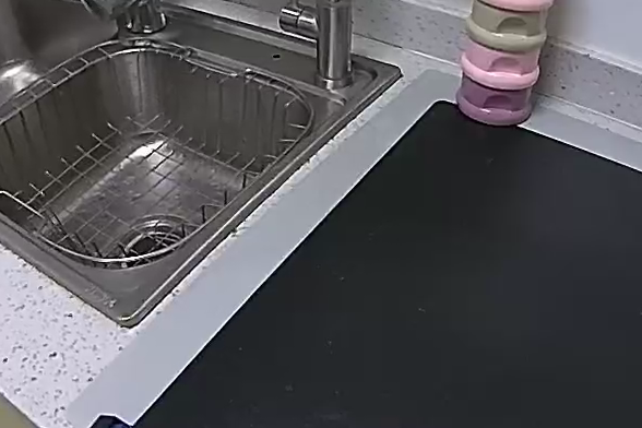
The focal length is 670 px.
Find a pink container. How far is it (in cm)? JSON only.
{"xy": [485, 66], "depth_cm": 60.1}
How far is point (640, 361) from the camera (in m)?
0.443
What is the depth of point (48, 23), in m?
0.889
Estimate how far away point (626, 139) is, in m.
0.641
